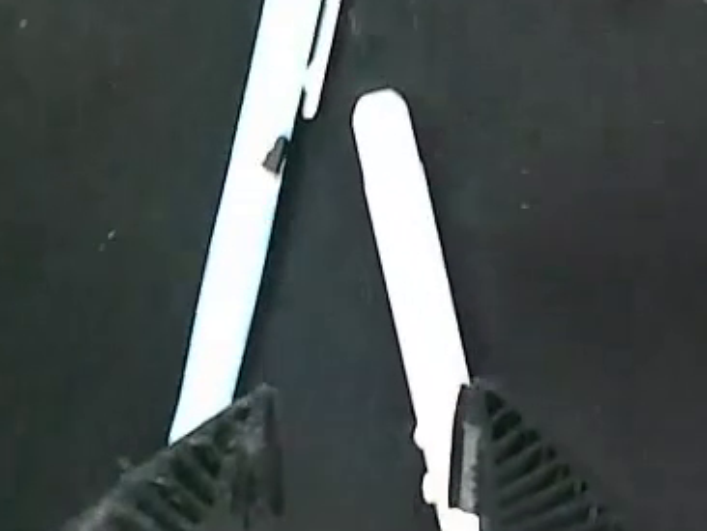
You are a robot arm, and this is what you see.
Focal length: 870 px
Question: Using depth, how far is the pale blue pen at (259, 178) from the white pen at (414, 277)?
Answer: About 3.8cm.

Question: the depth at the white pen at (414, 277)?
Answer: About 18.4cm.

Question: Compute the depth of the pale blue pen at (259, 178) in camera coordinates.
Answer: About 18.1cm.

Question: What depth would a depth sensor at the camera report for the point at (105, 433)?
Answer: About 18.8cm.

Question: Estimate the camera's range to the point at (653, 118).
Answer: About 18.5cm.

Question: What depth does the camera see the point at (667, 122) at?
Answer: About 18.5cm.

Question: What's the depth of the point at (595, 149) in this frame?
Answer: About 18.5cm.

